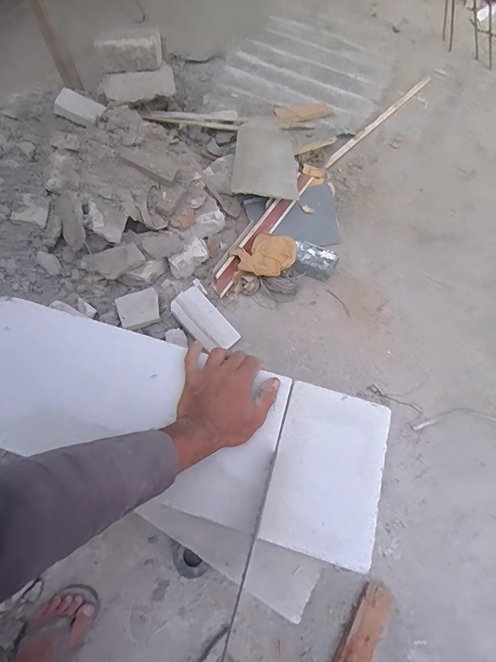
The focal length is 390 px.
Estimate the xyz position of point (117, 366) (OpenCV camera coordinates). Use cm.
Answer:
(-18.5, 5.0, 55.2)

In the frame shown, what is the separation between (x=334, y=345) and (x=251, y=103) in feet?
3.231

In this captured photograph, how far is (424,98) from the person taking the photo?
147.0 centimetres

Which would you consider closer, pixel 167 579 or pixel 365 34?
pixel 167 579

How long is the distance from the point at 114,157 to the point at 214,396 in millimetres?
845

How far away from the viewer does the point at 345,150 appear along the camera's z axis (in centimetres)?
135.9

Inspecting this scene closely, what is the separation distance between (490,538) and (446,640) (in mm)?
232

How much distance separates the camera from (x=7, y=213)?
3.647 feet

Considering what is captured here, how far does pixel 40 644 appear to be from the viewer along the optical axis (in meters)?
0.784

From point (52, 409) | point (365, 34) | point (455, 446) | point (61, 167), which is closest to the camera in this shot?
point (52, 409)

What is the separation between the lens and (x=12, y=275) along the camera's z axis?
1124 millimetres

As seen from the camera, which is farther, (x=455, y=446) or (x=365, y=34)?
(x=365, y=34)

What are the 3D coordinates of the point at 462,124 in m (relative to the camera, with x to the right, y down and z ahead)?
(0.792, -0.762, 1.446)

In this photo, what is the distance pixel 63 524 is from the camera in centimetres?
30.0

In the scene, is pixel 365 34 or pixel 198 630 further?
pixel 365 34

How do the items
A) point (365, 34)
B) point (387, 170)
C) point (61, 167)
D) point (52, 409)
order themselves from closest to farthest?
point (52, 409) → point (61, 167) → point (387, 170) → point (365, 34)

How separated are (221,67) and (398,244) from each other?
1.013 m

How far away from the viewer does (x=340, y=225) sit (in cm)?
122.9

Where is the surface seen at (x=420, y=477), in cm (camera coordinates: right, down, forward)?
(42.1, 35.8, 96.3)

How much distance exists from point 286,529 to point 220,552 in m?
0.132

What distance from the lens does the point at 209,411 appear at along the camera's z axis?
0.474 meters

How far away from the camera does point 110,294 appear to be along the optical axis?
1.141m

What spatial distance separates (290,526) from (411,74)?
1.710 metres
